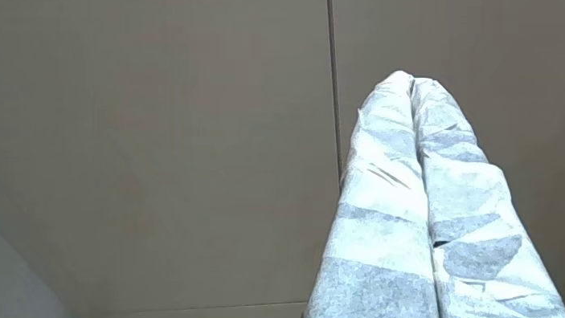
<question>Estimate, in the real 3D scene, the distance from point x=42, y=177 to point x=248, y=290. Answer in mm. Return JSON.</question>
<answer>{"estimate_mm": 450}</answer>
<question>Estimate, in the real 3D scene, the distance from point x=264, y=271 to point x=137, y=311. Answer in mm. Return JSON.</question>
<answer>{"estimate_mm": 322}</answer>
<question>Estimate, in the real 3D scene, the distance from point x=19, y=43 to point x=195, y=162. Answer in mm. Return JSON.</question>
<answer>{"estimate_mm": 287}</answer>
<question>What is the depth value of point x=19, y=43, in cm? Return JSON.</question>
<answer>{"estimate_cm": 71}</answer>
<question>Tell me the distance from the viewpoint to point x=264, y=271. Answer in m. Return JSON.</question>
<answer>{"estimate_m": 1.07}</answer>
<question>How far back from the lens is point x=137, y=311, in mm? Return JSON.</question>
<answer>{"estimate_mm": 1207}</answer>
